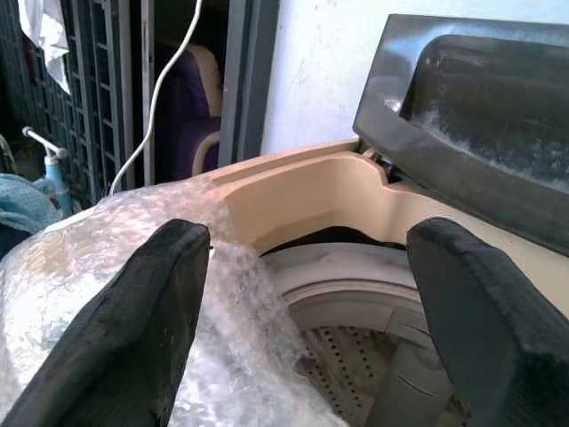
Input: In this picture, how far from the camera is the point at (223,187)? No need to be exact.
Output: Around 341 millimetres
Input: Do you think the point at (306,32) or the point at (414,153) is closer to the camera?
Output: The point at (414,153)
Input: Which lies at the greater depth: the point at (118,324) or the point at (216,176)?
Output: The point at (216,176)
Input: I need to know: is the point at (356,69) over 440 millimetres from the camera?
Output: Yes
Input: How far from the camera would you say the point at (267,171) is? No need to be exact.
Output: Around 380 millimetres
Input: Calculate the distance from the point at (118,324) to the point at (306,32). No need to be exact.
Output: Around 736 millimetres
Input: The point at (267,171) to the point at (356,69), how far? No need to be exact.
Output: Around 376 millimetres
